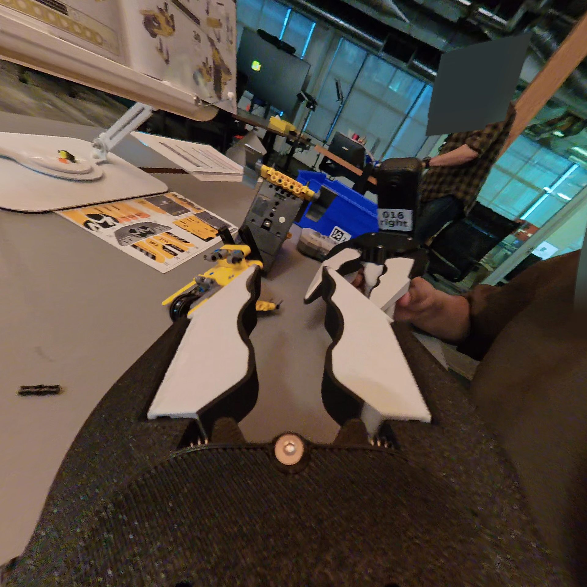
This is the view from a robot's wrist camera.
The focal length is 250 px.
I'm trying to figure out how much farther back the surface at (51, 83) is than the surface at (497, 494). Any idea, in m?

approximately 2.756m

How far back from the lens is the surface at (110, 296), in m?

approximately 0.208m

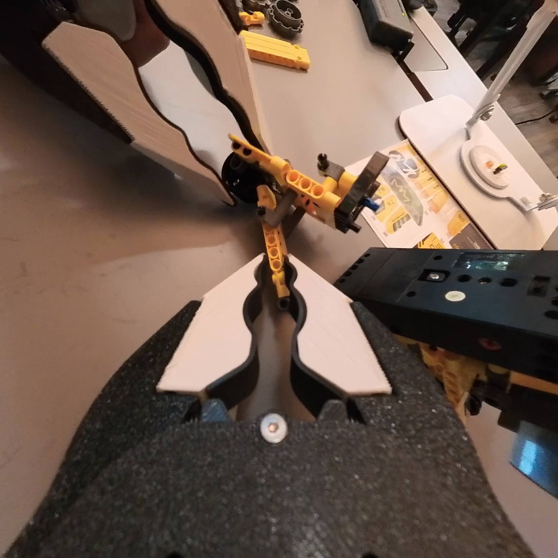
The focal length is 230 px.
I'm trying to figure out how much farther back the surface at (452, 80) is than the surface at (393, 368). Any idea, in m?

approximately 0.282m

How far back from the lens is the surface at (486, 388), in m?

approximately 0.118m

